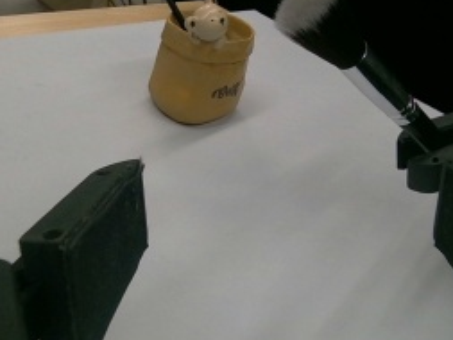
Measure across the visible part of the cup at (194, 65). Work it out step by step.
True span ≈ 7.6 cm
Edge pixels: (155, 56), (244, 78)
Apparent span = √((244 − 155)² + (78 − 56)²) = 92 px
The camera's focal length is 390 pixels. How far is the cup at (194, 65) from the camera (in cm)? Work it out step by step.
Distance from the camera = focal length × true span / apparent span = 390 × 7.6 / 92 = 32.2 cm
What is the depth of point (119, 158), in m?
0.284
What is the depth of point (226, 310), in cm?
21.2
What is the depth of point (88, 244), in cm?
7.0
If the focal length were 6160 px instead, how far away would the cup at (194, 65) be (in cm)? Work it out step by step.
Distance from the camera = focal length × true span / apparent span = 6160 × 7.6 / 92 = 508.9 cm
